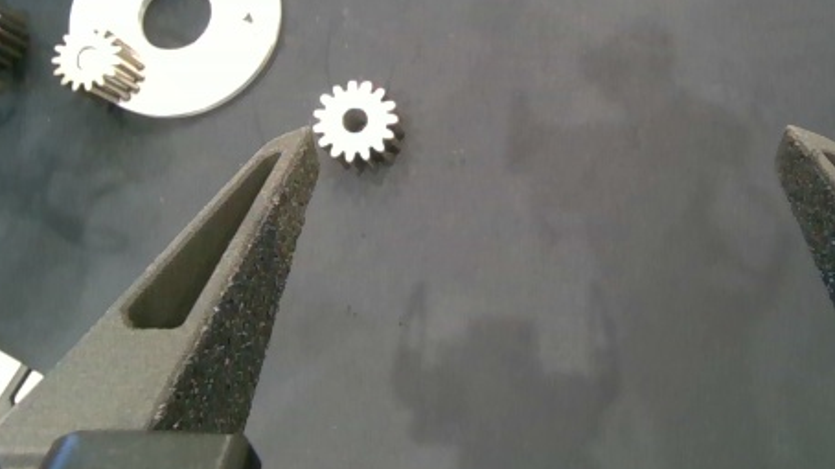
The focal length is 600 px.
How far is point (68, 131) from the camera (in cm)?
38.4
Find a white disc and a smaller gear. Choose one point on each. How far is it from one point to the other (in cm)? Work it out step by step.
White disc: pixel (199, 72), depth ≈ 38.2 cm
Smaller gear: pixel (98, 65), depth ≈ 35.4 cm
Difference in the image plane ≈ 4.7 cm
Depth difference = 38.2 − 35.4 = 2.8 cm
Straight-line distance = √(difference in the image plane² + depth difference²) = √(4.7² + 2.8²) = 5.5 cm
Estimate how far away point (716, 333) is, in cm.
35.5
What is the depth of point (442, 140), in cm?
38.1
